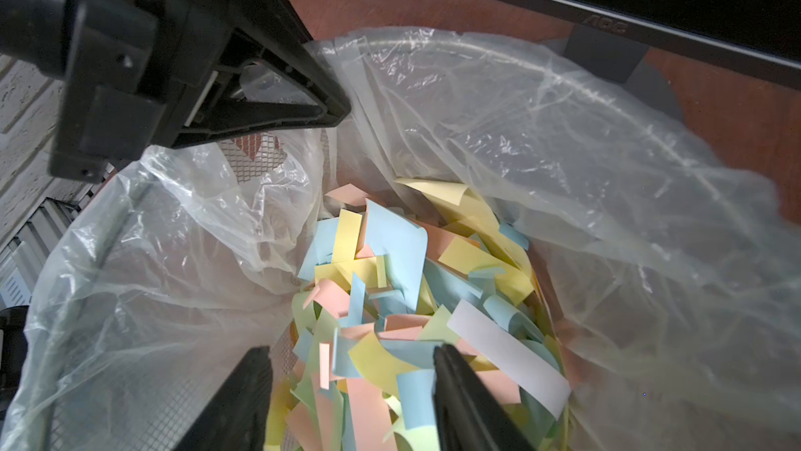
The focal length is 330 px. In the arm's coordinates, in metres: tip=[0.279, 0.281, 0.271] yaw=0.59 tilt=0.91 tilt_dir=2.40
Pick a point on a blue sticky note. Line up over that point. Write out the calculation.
Blue sticky note: pixel (416, 383)
Going straight down, the gripper lands at: (404, 351)
Gap right in the image ≈ 0.007 m
Gap up in the image ≈ -0.012 m
Image right, in the arm's axes = (cos(yaw), sin(yaw)) = (cos(0.59), sin(0.59)) = (0.831, 0.556)
Image up, in the arm's axes = (-sin(yaw), cos(yaw)) = (-0.556, 0.831)
Move = gap right × image right + gap up × image up = 0.007 × (0.831, 0.556) + (-0.012) × (-0.556, 0.831) = (0.012, -0.006) m
New position = tip + move = (0.279, 0.281) + (0.012, -0.006) = (0.291, 0.275) m
Length of the move = √(0.012² + (-0.006)²) = 0.013 m
Lined up before the move (within 0.02 m)? 0.013 < 0.02, so yes
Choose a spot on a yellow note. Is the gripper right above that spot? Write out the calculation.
Yellow note: pixel (350, 220)
Going straight down, the gripper lands at: (404, 351)
Gap right in the image ≈ -0.035 m
Gap up in the image ≈ 0.074 m
Image right, in the arm's axes = (cos(yaw), sin(yaw)) = (cos(0.59), sin(0.59)) = (0.831, 0.556)
Image up, in the arm's axes = (-sin(yaw), cos(yaw)) = (-0.556, 0.831)
Move = gap right × image right + gap up × image up = -0.035 × (0.831, 0.556) + 0.074 × (-0.556, 0.831) = (-0.070, 0.042) m
New position = tip + move = (0.279, 0.281) + (-0.070, 0.042) = (0.209, 0.323) m
Length of the move = √((-0.070)² + 0.042²) = 0.082 m
Lined up (within 0.02 m)? 0.082 ≥ 0.02, so no
